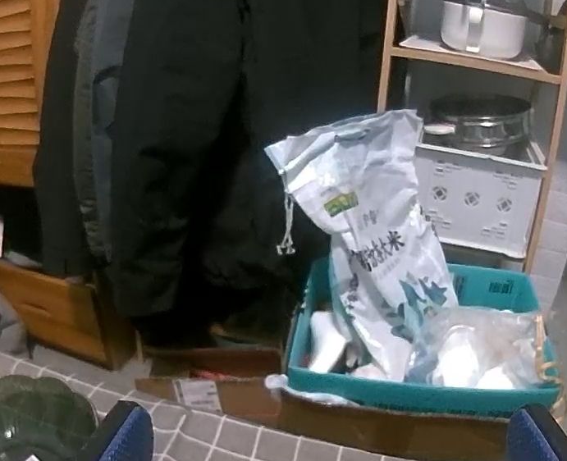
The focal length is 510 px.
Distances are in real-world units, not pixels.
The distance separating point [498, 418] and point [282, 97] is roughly 50.9 cm.
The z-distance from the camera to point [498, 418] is 56.5 cm.
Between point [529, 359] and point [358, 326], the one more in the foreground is point [529, 359].
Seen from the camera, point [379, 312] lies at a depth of 66.2 cm.
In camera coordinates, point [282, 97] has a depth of 67.2 cm.
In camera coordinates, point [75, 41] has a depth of 68.1 cm.
